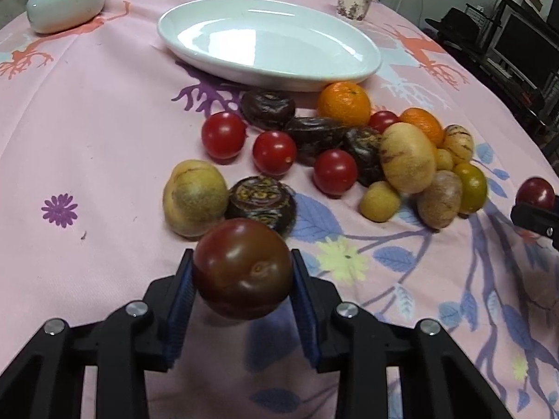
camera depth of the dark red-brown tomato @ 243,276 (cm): 9.2
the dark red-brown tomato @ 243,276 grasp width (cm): 3.5
